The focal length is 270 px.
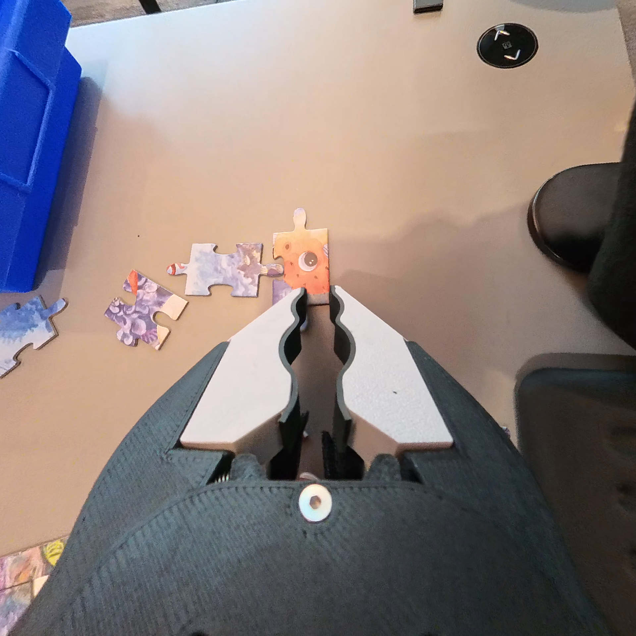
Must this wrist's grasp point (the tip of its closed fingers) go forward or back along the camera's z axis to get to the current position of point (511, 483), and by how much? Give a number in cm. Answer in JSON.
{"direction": "back", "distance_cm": 9.6}

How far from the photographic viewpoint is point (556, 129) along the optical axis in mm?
154

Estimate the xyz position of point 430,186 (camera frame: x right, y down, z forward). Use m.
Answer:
(0.067, -0.078, 0.158)

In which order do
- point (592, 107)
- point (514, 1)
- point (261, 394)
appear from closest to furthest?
point (261, 394) → point (592, 107) → point (514, 1)

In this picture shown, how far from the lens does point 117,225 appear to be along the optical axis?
18.3cm

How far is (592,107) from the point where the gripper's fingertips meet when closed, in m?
0.19

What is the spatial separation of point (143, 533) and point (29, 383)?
7.75 inches

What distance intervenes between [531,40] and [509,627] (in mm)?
275

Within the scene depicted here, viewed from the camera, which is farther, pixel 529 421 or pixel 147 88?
pixel 147 88

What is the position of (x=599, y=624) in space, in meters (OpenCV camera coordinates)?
(0.042, 0.045, 0.040)

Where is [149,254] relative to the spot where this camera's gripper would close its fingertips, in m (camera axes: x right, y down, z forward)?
(-0.111, -0.026, 0.024)

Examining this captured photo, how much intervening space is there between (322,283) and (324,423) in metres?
0.08

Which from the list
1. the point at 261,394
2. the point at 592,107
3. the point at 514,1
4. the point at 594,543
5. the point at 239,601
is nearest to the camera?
the point at 239,601

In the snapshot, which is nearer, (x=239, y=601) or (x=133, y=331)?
(x=239, y=601)

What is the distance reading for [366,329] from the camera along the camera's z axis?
0.10 m

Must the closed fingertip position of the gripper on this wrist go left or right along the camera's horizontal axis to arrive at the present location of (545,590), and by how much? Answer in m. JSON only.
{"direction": "right", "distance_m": 0.034}

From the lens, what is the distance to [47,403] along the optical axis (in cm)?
16.4

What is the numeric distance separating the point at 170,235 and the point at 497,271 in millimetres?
199

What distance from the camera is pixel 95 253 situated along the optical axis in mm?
181

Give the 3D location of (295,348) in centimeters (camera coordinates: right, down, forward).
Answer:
(-0.9, 1.2, 10.7)

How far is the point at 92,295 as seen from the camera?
0.18 m

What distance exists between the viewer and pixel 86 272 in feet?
0.59

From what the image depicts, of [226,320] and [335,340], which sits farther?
[226,320]

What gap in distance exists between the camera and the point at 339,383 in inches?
3.10

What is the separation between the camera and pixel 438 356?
0.14 meters

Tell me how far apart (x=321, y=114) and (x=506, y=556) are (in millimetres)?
222

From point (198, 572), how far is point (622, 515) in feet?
0.50
